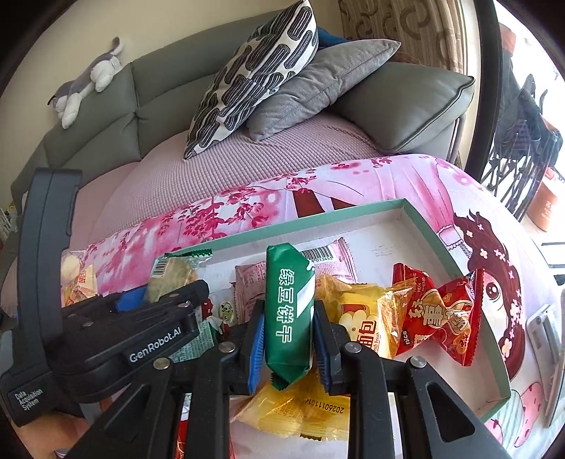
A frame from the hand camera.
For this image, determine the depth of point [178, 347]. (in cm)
9.3 centimetres

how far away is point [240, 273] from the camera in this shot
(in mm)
179 millimetres

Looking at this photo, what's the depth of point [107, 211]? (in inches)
15.9 inches

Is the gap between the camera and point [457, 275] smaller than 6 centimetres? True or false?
false

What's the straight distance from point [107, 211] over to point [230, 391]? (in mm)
570 millimetres

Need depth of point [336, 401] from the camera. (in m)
0.083 metres

